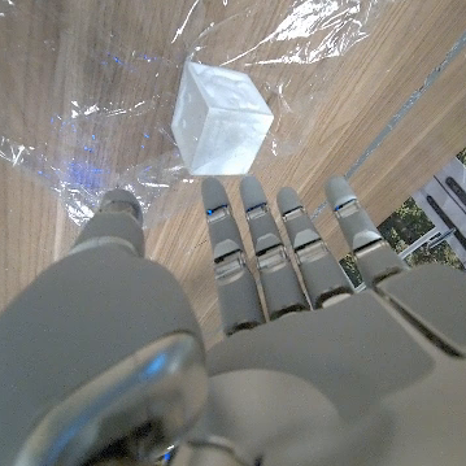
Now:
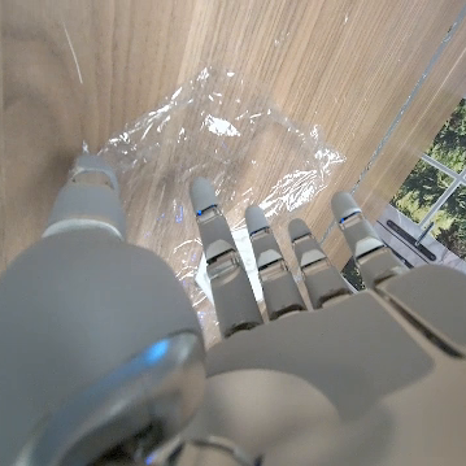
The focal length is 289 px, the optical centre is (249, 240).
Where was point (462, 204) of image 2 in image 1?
out of view
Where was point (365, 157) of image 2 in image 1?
[439, 46]
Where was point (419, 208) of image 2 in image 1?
out of view
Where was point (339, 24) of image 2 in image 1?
out of view
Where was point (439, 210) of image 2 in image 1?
out of view
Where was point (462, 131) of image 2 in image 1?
out of view
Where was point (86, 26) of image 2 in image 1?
out of view
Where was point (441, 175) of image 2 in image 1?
out of view
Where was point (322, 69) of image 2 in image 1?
out of view
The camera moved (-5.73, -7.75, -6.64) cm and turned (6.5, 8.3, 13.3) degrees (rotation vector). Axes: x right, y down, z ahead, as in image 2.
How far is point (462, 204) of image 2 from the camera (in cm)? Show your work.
Same point in image 1: out of view, so can't triangulate
Depth by eye ≈ 58.0 cm
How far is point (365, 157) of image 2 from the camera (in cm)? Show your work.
Same point in image 1: (439, 46)
Lens distortion: small, but non-square pixels can throw off triangulation
Depth by eye ≈ 41.3 cm
